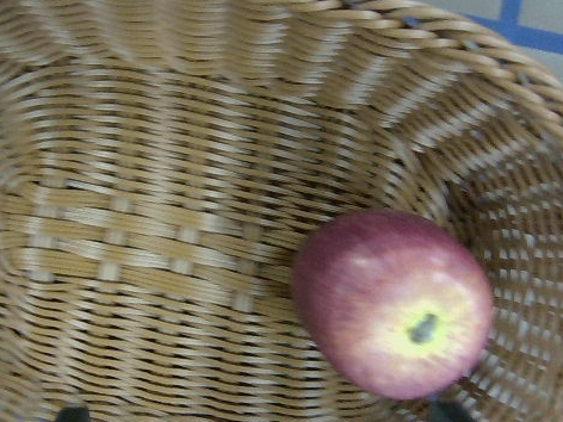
With x growing to the right, is centre_x minus the wicker basket @ 97,132's x less than zero?
A: no
B: yes
=> A: no
Which way should the red apple slide to reach the farther side edge of the photo, right or left?
A: left
B: right
=> A: left
If I rotate the picture 270 degrees clockwise, is the gripper above or below the red apple?
A: below
B: above
=> A: below
